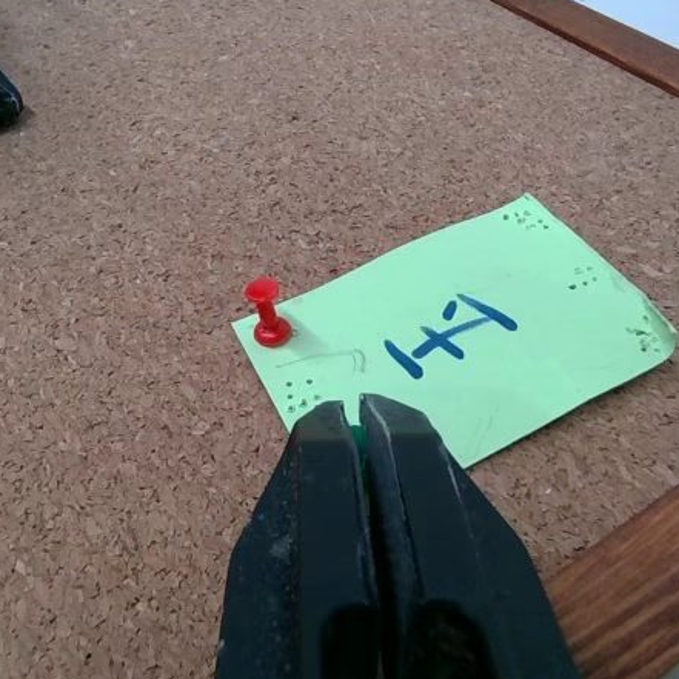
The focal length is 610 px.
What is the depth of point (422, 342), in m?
0.12
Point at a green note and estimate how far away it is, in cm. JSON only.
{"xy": [465, 348], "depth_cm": 12.1}
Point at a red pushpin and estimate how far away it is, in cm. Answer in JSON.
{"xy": [267, 313], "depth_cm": 12.0}
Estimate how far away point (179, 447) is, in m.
0.11
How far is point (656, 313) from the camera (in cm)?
12.3
